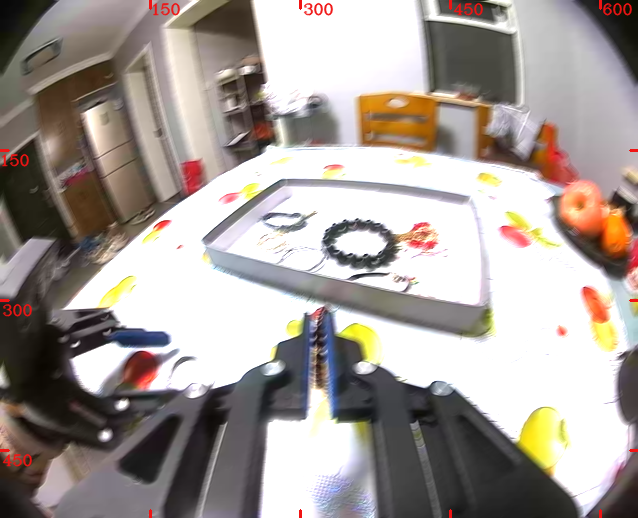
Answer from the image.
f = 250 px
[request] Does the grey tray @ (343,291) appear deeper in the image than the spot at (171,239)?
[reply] no
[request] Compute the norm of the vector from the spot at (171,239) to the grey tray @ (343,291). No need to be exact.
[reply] 32 cm
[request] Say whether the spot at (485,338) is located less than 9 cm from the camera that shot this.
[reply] no
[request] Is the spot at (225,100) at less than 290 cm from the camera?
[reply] yes
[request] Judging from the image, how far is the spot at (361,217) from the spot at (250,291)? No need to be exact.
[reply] 18 cm
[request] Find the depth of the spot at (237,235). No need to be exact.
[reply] 32 cm
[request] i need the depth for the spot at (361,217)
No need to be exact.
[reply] 32 cm
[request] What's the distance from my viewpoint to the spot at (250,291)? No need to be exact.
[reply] 25 cm
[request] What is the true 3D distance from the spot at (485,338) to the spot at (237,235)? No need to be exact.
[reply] 31 cm
